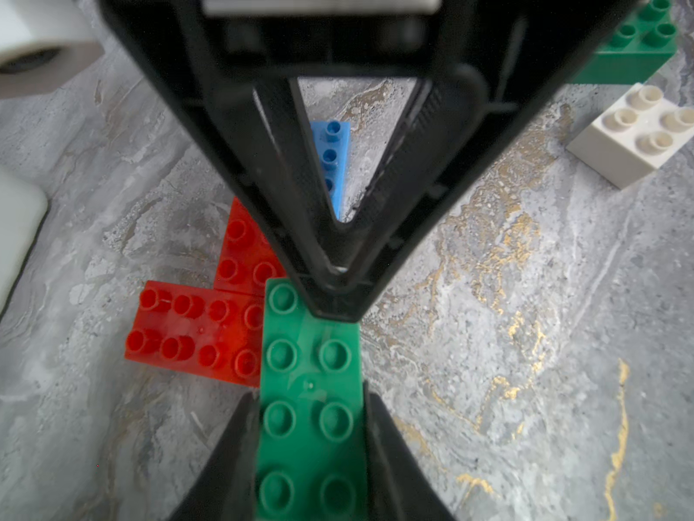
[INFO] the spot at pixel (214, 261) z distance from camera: 16 centimetres
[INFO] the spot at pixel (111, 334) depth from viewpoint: 15 centimetres
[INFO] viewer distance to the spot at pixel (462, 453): 13 centimetres
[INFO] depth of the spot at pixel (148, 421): 14 centimetres
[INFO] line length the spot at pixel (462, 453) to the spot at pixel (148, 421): 15 centimetres
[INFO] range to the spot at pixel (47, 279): 16 centimetres
